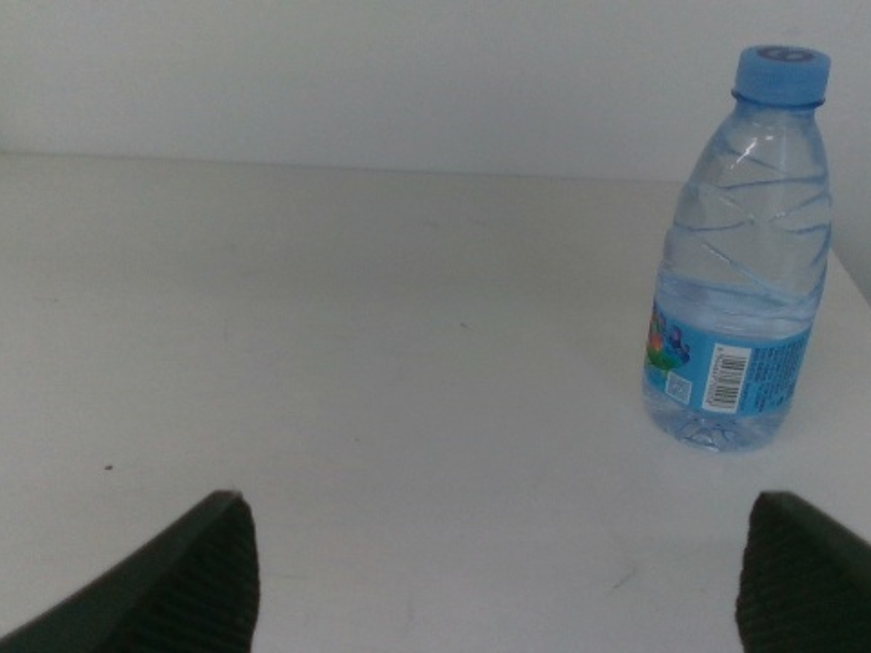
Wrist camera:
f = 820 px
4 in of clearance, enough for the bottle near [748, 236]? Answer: yes
